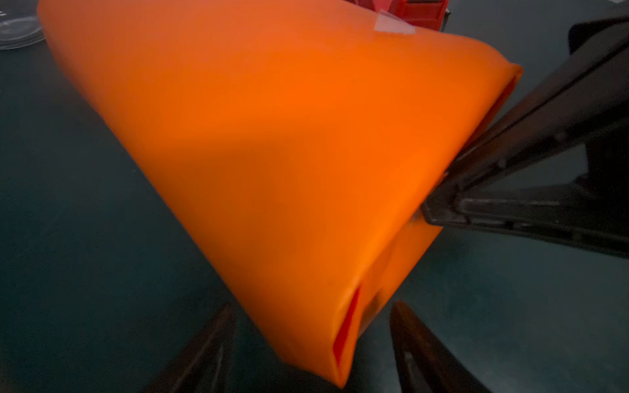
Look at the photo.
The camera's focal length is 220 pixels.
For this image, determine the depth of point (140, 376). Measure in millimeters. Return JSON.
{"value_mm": 102}
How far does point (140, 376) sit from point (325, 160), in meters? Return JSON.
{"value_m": 0.124}
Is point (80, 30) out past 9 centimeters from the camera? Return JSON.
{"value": true}
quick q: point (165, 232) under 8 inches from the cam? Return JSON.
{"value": true}
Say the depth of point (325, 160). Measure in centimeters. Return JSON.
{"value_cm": 6.9}
